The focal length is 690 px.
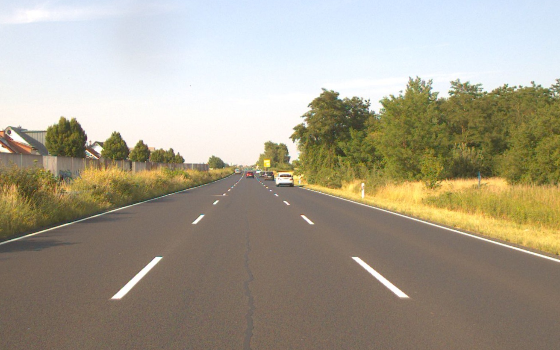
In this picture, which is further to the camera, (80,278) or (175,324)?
(80,278)

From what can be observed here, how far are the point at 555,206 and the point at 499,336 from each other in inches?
846

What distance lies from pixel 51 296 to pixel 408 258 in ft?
20.8

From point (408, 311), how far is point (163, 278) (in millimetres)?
3739

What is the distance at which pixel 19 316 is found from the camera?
285 inches

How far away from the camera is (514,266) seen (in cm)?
1153

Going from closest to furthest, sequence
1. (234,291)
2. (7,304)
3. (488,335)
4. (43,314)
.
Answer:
(488,335) < (43,314) < (7,304) < (234,291)

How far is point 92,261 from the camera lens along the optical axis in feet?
38.6

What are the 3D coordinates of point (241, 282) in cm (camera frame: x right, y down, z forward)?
(-53, 142, 955)

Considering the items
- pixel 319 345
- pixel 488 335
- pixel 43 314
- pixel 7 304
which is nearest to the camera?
pixel 319 345

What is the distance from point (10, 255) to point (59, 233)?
14.5ft

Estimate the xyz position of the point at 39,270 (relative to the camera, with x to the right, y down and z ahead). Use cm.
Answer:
(-367, 140, 1047)

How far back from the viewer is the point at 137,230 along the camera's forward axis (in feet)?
57.3

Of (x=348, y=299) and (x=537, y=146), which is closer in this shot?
(x=348, y=299)

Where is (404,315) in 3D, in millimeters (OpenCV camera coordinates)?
(1333, 1438, 7469)

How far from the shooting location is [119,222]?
67.1 ft

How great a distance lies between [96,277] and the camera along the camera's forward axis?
996cm

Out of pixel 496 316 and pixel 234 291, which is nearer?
pixel 496 316

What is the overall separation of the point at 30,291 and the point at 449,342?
532 centimetres

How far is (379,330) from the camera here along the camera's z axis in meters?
6.68

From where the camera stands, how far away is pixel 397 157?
67.7 metres

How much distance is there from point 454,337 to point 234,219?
50.9 ft

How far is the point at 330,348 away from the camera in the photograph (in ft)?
19.5
